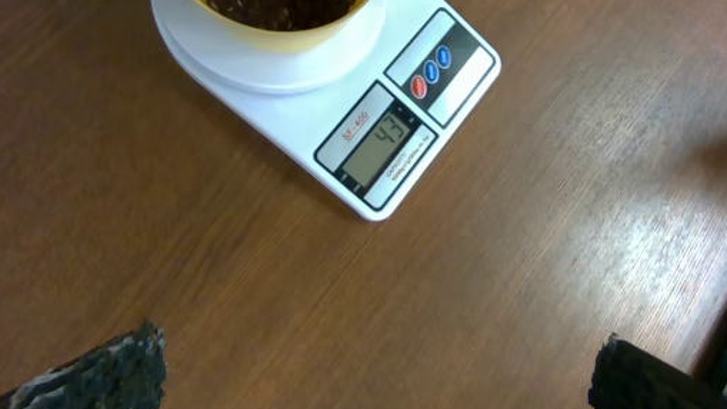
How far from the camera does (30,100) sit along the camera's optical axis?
292 mm

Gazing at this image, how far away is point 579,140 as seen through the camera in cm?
34.3

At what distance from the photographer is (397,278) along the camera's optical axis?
30.8 centimetres

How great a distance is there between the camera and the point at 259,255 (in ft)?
0.98

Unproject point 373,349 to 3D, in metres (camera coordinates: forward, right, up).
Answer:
(0.300, 0.007, -0.093)

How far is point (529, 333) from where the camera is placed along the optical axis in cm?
31.6

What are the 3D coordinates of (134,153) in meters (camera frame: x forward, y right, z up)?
(0.296, -0.143, 0.032)

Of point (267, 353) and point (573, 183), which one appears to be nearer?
point (267, 353)

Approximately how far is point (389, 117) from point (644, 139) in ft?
0.69

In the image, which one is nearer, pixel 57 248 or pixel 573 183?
pixel 57 248

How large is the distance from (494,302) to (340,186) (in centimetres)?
13.3

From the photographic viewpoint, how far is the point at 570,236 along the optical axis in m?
0.33

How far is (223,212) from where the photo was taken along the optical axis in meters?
0.30

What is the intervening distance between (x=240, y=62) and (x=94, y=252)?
0.14 m

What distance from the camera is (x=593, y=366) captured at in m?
0.32

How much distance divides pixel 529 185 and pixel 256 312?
0.681ft

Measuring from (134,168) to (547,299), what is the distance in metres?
0.29

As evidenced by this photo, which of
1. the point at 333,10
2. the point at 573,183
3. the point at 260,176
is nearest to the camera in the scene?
the point at 333,10

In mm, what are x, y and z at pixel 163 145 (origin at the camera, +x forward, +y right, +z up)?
(299, -126, 38)

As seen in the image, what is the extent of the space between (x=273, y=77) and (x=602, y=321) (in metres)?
0.28

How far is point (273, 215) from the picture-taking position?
30.3 centimetres

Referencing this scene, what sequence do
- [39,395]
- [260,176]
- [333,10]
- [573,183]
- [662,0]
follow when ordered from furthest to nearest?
[662,0] > [573,183] > [260,176] > [333,10] > [39,395]

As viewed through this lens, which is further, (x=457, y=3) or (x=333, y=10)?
(x=457, y=3)
